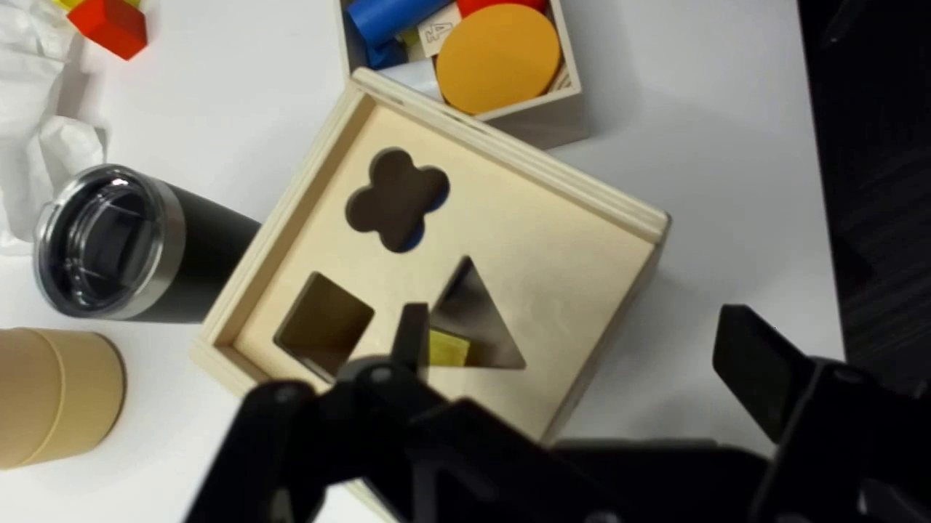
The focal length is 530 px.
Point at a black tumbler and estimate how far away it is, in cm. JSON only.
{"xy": [211, 250], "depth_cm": 25.8}
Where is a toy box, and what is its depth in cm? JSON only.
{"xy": [509, 156], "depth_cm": 19.6}
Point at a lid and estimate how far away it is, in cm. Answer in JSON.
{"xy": [564, 253], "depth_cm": 19.0}
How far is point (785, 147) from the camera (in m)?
0.30
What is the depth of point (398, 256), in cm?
20.8
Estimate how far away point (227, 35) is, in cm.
42.5
